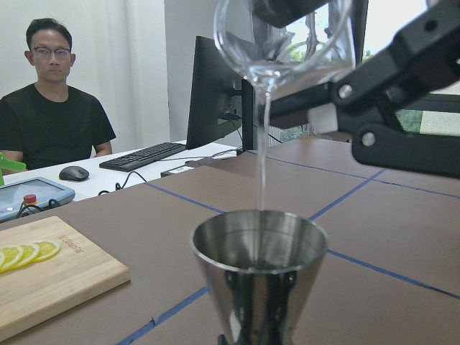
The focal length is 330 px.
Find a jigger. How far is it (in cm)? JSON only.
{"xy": [259, 256], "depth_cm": 15.8}
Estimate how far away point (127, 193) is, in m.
0.734
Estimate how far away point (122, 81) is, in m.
2.522
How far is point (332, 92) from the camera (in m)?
0.123
